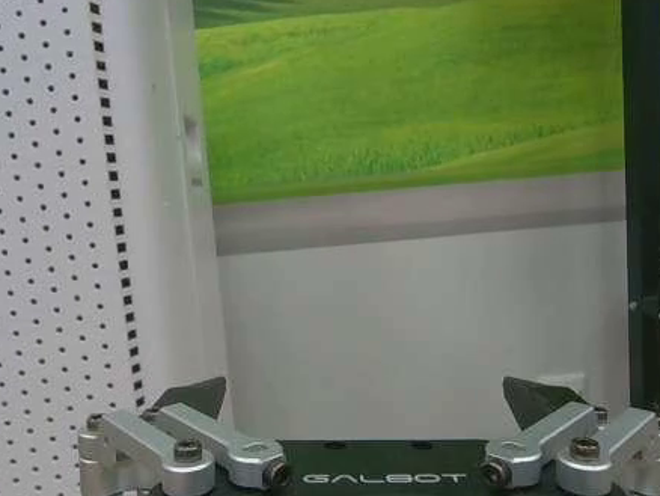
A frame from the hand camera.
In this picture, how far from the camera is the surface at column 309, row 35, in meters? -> 0.957 meters.
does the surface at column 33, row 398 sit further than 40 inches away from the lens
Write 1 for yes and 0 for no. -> 0
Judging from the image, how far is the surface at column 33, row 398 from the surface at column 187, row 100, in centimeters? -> 33.3 centimeters.
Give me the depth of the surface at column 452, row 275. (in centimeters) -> 100.1 centimeters.
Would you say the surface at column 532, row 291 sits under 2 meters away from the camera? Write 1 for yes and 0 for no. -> 1
